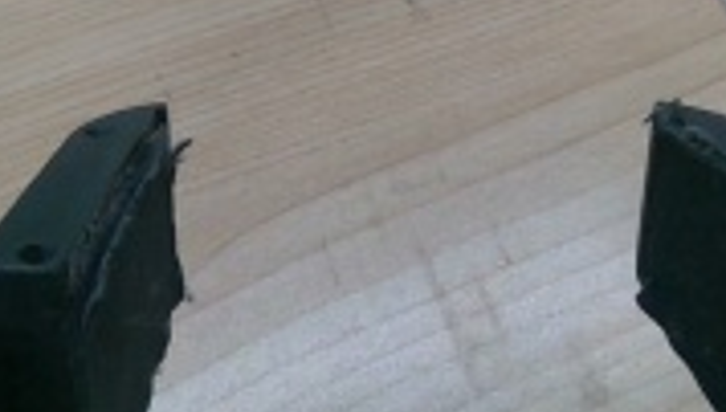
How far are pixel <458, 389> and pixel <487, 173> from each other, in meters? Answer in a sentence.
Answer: The segment joining pixel <458, 389> and pixel <487, 173> has a length of 0.047 meters.
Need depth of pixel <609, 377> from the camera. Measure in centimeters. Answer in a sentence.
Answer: The estimated depth of pixel <609, 377> from the camera is 18.1 centimeters.
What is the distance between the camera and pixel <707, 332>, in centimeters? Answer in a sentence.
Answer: From the lens, pixel <707, 332> is about 9.4 centimeters away.
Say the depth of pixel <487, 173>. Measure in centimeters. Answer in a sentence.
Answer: The depth of pixel <487, 173> is 19.7 centimeters.
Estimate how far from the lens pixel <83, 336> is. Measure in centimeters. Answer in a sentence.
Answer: Seen from the camera, pixel <83, 336> lies at a depth of 7.3 centimeters.
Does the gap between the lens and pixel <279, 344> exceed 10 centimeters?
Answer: Yep
